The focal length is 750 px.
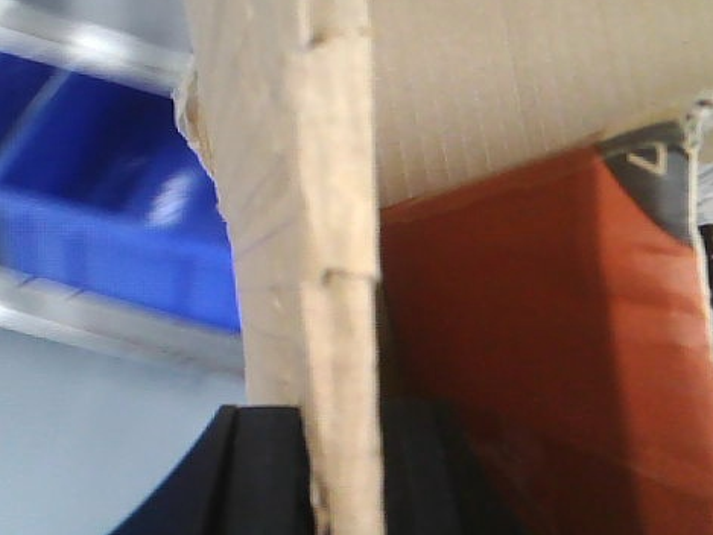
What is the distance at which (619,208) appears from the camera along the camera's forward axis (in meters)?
0.116

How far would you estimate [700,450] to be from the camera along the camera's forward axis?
0.374 feet

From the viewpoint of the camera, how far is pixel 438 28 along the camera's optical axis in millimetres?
283

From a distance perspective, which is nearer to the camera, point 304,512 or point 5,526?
point 304,512

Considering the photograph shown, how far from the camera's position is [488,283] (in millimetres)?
161

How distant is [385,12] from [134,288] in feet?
2.330

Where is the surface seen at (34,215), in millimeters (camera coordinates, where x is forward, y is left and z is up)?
(831, 363, 59)

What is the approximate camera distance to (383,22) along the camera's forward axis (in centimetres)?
27.6

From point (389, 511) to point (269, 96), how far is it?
55mm

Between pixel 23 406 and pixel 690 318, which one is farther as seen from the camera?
pixel 23 406

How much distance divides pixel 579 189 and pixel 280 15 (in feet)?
0.190

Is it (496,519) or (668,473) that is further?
(668,473)

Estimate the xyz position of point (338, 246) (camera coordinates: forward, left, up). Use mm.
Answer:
(87, 2, 2)

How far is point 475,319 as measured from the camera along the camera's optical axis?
0.566 ft

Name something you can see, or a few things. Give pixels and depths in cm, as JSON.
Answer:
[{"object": "plain box", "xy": [537, 43], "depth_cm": 28.9}, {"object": "printed box", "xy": [537, 409], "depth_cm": 15.0}]

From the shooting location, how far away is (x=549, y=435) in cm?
14.9

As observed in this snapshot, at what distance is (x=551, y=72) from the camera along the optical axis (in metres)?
0.290

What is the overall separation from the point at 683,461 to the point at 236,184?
3.67 inches
